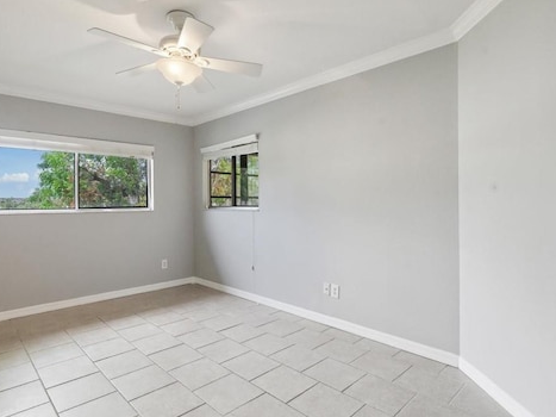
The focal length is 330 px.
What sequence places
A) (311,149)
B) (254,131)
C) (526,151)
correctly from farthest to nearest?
1. (254,131)
2. (311,149)
3. (526,151)

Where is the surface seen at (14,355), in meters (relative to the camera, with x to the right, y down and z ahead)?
(-2.08, 1.16, 2.55)

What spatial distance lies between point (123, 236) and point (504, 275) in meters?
3.99

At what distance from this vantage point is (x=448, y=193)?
245cm

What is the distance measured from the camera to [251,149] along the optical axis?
13.1ft

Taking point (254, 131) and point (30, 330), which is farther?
point (254, 131)

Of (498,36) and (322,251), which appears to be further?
(322,251)

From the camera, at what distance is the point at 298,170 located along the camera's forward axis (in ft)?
11.5

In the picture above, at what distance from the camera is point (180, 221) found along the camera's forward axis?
15.6ft

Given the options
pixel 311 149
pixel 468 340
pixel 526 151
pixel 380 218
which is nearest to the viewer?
pixel 526 151

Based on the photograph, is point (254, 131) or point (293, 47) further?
point (254, 131)

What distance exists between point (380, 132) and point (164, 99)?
100.0 inches

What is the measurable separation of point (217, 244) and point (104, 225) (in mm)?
1441

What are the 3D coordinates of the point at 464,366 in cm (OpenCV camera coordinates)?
(129, 109, 235)

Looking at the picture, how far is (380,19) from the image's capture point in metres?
2.23

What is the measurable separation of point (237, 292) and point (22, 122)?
3.09 m

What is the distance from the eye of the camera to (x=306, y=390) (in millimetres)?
2134

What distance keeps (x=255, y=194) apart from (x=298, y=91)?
133 centimetres

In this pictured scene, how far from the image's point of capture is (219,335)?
2.99 metres

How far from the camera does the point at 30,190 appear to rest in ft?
11.7

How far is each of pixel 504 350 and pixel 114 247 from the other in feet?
13.2

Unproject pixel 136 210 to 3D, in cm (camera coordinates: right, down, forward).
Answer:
(-189, 2, 432)

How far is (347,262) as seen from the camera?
3.09 m
